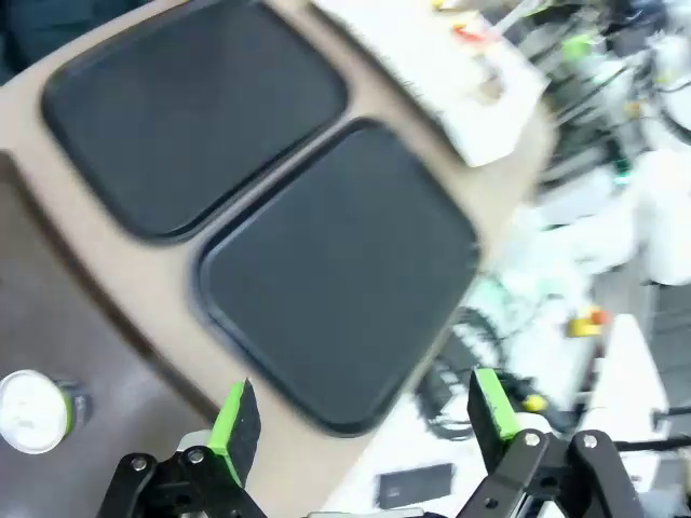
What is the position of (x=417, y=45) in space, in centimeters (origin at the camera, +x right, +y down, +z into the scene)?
(9.5, -34.4, 50.1)

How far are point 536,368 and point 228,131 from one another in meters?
0.78

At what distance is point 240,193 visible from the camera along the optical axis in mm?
389

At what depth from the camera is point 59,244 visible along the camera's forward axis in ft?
0.95

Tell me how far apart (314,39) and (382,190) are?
9.81 inches

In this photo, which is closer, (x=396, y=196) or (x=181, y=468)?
(x=181, y=468)

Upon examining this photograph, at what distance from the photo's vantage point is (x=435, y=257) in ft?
1.65

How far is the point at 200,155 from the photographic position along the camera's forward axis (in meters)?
0.38

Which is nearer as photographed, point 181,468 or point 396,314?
point 181,468

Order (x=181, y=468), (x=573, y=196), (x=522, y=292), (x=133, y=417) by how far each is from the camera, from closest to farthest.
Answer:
1. (x=181, y=468)
2. (x=133, y=417)
3. (x=522, y=292)
4. (x=573, y=196)

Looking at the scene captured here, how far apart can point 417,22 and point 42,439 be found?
0.69m

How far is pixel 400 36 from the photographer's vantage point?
1.587 ft

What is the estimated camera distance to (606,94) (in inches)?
72.80

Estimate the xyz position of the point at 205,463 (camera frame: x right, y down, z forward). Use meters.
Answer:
(-0.038, 0.048, 0.088)

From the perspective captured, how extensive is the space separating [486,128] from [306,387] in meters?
0.44

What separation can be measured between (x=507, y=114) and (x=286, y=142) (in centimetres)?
39.8

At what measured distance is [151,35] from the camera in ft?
1.21

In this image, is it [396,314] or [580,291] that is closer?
[396,314]

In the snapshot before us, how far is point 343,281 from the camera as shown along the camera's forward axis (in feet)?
1.41

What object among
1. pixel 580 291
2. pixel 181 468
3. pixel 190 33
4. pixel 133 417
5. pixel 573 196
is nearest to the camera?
pixel 181 468

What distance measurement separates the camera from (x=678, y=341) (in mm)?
2417

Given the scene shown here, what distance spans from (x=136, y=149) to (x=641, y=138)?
8.303ft

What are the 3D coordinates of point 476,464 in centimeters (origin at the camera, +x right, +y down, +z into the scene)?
(23.7, 35.6, 66.5)
